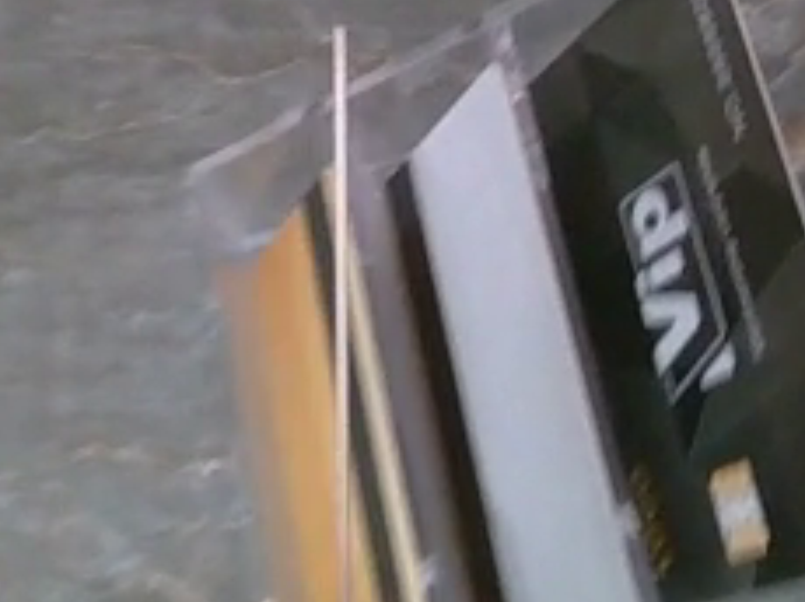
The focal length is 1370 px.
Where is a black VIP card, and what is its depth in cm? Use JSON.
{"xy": [750, 470], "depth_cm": 17.8}
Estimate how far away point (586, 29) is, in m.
0.209
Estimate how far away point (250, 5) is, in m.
0.302
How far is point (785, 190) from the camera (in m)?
0.172
